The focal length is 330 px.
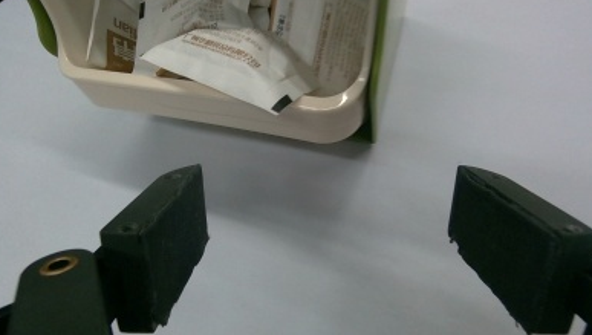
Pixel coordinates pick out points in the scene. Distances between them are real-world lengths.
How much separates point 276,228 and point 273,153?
0.143 ft

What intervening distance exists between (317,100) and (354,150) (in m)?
0.070

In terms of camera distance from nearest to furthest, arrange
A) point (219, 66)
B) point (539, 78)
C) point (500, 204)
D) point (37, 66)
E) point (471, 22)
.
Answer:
point (500, 204) < point (219, 66) < point (539, 78) < point (471, 22) < point (37, 66)

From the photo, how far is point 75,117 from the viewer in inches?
8.65

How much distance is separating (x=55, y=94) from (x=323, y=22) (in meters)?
0.214

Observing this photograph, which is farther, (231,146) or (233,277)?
(231,146)

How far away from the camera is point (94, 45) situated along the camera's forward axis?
0.457 feet

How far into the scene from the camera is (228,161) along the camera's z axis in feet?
0.597

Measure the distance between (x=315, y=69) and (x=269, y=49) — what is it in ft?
0.058

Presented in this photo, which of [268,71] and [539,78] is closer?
[268,71]

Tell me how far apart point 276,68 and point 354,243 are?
0.272 feet

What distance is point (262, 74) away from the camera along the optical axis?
0.107 meters

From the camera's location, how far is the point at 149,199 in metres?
0.079

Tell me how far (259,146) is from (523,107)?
144 mm

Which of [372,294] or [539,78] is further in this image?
[539,78]

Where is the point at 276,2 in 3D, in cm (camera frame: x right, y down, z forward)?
(-0.7, -6.2, 12.3)

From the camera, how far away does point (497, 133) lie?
0.551 ft

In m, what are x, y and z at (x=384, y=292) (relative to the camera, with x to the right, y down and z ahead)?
(0.036, 0.051, 0.135)

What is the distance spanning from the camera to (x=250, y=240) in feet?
0.509

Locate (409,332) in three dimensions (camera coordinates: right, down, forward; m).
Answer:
(0.043, 0.063, 0.126)

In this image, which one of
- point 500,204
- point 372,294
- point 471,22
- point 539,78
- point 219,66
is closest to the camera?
point 500,204

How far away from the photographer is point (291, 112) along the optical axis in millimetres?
113

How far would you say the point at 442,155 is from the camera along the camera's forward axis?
165mm
